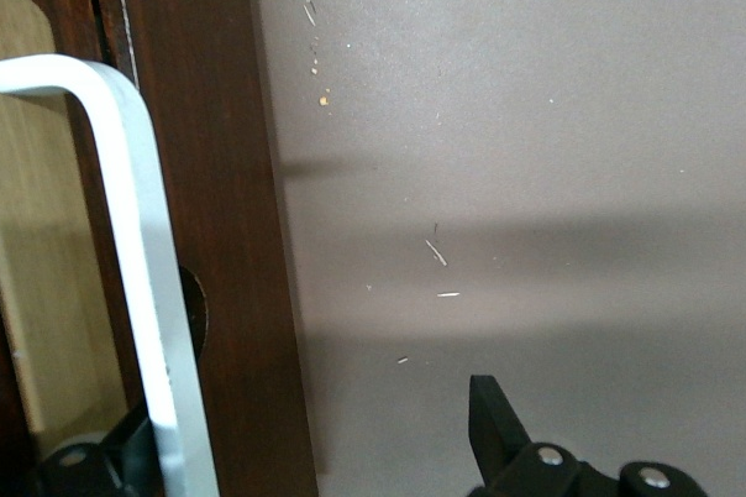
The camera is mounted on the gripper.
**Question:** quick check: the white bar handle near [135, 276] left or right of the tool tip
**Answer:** Left, no doubt.

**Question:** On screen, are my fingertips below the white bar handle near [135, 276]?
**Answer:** Yes.

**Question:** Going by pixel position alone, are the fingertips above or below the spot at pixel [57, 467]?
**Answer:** The fingertips appear above the spot at pixel [57, 467] in the picture.

